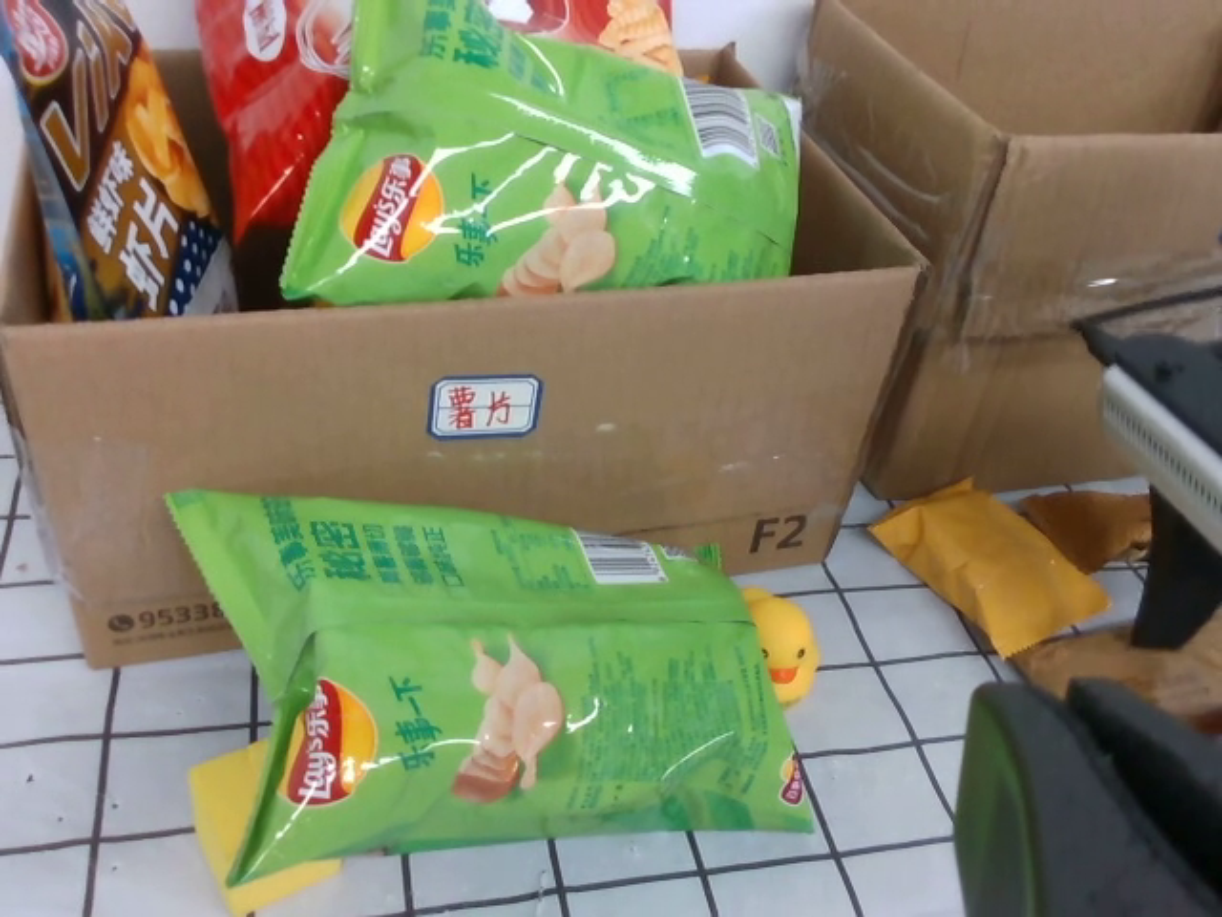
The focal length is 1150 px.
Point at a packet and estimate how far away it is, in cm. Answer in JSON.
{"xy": [485, 679], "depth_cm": 34.2}
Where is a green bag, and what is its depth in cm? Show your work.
Pixel: (499, 161)
Edges: (541, 39), (541, 293)
Size in the image = 293 - 39 = 254 px
Actual size ≈ 8.4 cm
Distance from the camera = focal length · actual size / size in the image = 1150 · 8.4 / 254 = 38.0 cm
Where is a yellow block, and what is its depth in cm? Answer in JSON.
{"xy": [222, 782], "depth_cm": 35.9}
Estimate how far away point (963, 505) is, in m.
0.517
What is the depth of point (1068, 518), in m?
0.539
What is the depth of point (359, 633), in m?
0.332
